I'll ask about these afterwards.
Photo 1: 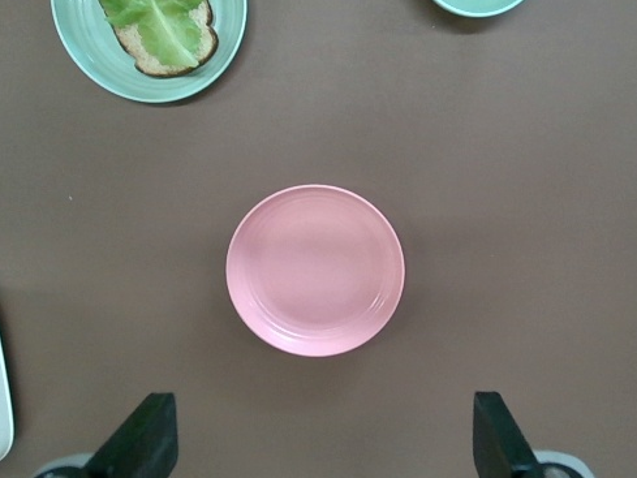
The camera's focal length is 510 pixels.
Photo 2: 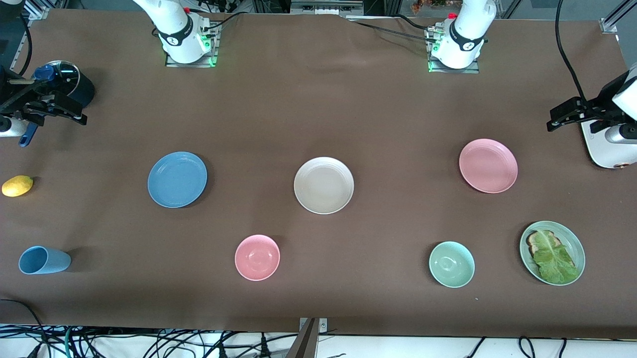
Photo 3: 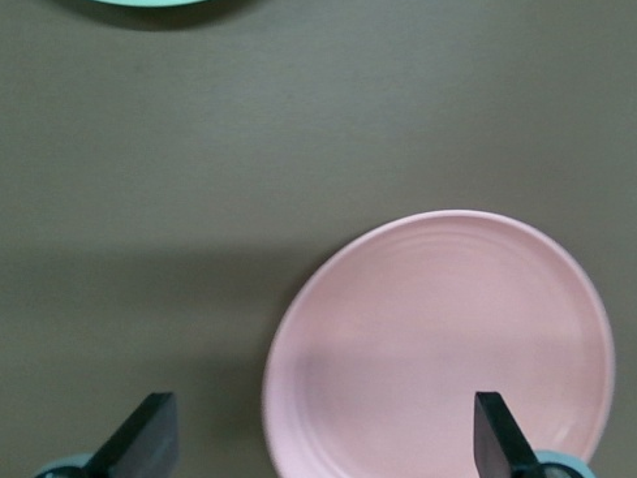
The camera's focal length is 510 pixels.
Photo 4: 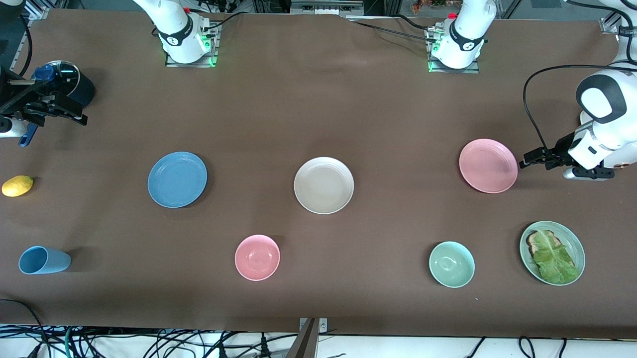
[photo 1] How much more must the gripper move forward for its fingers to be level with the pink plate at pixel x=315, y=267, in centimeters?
41.9 cm.
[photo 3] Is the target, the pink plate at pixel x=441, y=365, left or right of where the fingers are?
Right.
